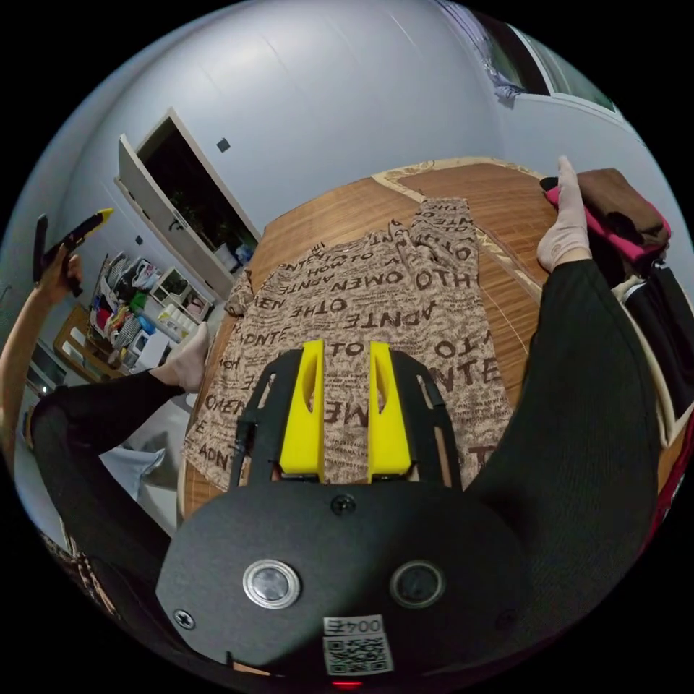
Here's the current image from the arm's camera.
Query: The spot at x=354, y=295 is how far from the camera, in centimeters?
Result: 41.7 cm
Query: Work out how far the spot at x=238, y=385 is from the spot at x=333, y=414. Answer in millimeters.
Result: 261 mm
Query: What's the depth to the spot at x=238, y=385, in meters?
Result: 0.420 m
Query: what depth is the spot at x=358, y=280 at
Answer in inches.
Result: 17.2 in
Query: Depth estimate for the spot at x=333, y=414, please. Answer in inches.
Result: 11.6 in
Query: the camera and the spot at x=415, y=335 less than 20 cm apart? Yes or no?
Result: no
